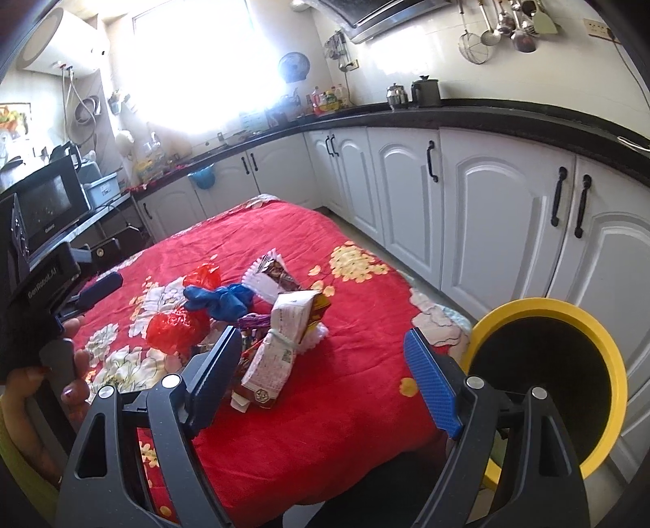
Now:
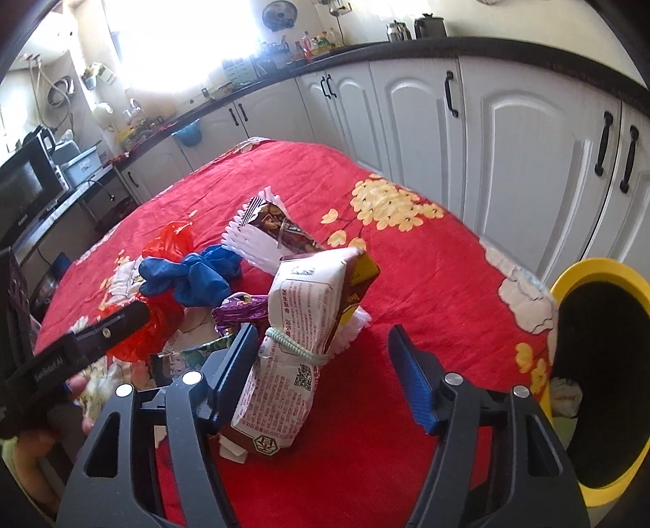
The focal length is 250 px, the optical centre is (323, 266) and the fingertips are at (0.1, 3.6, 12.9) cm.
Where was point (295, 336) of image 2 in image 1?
[284, 333]
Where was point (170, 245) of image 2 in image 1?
[205, 279]
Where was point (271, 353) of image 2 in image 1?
[271, 341]
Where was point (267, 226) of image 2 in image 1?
[272, 275]
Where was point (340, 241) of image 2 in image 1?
[319, 288]
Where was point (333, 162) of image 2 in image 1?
[322, 229]
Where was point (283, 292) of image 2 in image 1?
[280, 310]
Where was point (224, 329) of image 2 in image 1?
[243, 331]
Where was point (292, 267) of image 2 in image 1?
[285, 297]
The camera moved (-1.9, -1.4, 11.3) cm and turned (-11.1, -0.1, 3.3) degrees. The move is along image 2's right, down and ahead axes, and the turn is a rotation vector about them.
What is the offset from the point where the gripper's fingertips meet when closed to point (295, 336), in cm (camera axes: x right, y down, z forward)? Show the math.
In image 1: (284, 333)
Lens distortion: small
With the camera's turn undone = (284, 333) rotated by (11.1, 0.1, -3.3) degrees = (288, 285)
Shift in y = 285 − 336 = -51 px
Pixels from centre = 285 − 266 = 19 px
Depth = (focal length × move down − pixels from centre × move ahead) / shift = (250 × (-1.4) − 19 × 11.3) / (-51) = (-350 − 214.7) / (-51) = -564.7 / (-51) = 11.1 cm
Right of the camera = (x − centre x) × depth / focal length = (295 − 323) × 11.1 / 250 = -1.2 cm
Down from the camera = (y − centre y) × depth / focal length = (336 − 266) × 11.1 / 250 = 3.1 cm
From the fingertips = (right, down, depth) − fingertips = (-1.2, 3.1, 11.1) − (0.1, 3.6, 12.9) = (-1.3, -0.5, -1.8) cm
Between the fingers? yes
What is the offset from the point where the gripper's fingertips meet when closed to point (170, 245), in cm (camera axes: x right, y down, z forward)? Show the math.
In image 1: (205, 279)
Lens distortion: too large to triangulate
Depth by eye ≈ 19.7 cm
Right of the camera ≈ -13.9 cm
Down from the camera ≈ -1.9 cm
From the fingertips = (right, down, depth) − fingertips = (-13.9, -1.9, 19.7) − (0.1, 3.6, 12.9) = (-14.0, -5.5, 6.8) cm
Between the fingers? no
